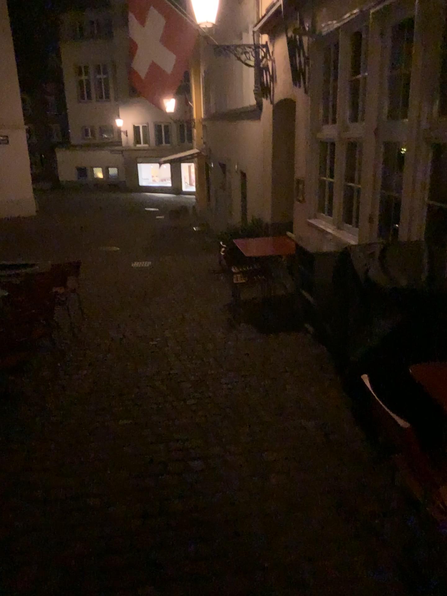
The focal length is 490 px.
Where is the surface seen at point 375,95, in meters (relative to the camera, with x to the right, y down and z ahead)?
(1.30, -1.67, 4.22)

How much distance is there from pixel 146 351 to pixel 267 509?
2579 millimetres

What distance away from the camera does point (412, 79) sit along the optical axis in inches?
139

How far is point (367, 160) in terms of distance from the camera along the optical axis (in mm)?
4465

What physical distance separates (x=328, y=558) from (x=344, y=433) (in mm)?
1086

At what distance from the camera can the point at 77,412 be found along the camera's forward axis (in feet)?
11.5

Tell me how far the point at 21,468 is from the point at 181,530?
112 cm

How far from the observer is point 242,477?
104 inches

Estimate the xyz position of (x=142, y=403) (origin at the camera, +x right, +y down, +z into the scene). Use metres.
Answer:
(-0.59, 0.82, 3.64)

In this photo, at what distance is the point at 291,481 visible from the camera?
254 centimetres

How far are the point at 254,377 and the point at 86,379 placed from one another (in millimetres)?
1394

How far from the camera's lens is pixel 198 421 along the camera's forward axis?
3307 mm

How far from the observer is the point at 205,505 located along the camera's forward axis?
2410 millimetres

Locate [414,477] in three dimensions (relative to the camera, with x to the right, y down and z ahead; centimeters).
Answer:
(66, 64, 170)

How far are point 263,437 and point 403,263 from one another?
1354mm

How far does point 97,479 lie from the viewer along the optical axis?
2.68 m

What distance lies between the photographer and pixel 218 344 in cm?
482
